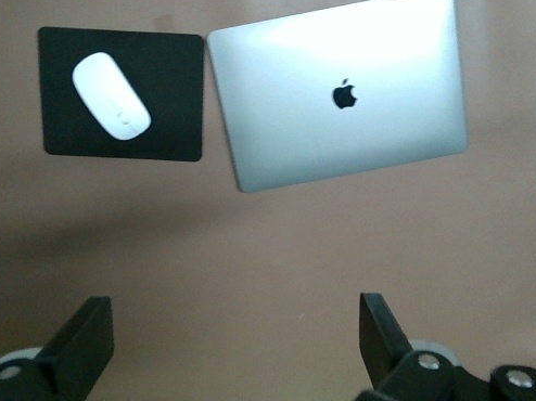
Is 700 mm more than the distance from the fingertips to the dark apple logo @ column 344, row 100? yes
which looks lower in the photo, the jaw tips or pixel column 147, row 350 pixel column 147, row 350
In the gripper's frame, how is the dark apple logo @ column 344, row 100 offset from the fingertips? 110 mm to the right, 87 mm up, 378 mm forward
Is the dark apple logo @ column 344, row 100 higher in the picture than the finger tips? yes
